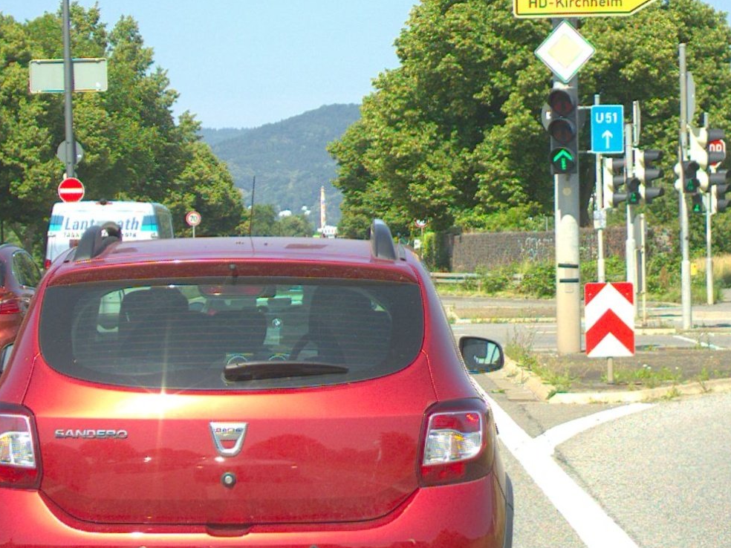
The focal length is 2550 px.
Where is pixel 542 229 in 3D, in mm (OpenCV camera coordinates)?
(5523, -1386, 79252)

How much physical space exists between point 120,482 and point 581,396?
1778cm

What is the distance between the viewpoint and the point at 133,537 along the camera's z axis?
730cm

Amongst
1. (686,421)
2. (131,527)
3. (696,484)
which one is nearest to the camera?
(131,527)

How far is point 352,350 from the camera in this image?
7.42m

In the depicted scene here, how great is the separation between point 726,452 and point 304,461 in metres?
11.9

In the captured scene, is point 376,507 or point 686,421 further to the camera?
point 686,421

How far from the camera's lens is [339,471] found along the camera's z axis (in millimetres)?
7306

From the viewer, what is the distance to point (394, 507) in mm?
7365

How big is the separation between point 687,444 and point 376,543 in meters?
12.6

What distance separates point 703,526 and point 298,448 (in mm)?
7013

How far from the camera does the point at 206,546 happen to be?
7.29m

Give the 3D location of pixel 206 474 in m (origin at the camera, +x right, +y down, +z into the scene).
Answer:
(-0.45, 0.57, 7.27)

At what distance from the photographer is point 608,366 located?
99.3 feet

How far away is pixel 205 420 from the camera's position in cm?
734

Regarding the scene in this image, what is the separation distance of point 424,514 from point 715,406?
16977 mm

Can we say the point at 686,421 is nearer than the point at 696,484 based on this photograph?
No

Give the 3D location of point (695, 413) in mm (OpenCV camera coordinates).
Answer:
(3031, 1269, 23357)

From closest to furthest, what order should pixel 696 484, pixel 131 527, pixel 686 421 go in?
pixel 131 527, pixel 696 484, pixel 686 421

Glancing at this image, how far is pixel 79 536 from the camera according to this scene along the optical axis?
7.31 m

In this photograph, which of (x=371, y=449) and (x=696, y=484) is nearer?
(x=371, y=449)

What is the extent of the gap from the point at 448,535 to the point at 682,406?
16.9 meters

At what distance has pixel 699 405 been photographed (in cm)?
2404
